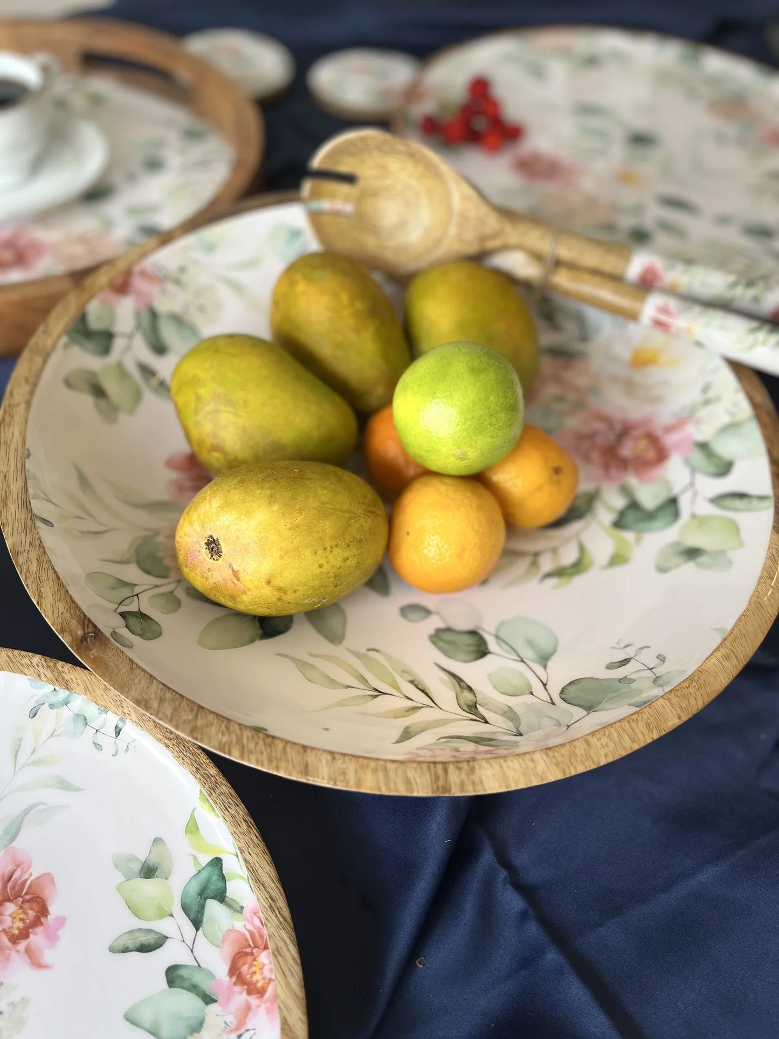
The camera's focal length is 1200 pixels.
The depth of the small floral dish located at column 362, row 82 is 98 centimeters.
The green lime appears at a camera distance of 58 centimeters.
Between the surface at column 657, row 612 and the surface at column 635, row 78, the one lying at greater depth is the surface at column 635, row 78.
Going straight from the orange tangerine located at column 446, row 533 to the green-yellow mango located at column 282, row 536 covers 8 centimeters.
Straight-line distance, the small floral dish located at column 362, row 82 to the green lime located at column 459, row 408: 51 centimeters.
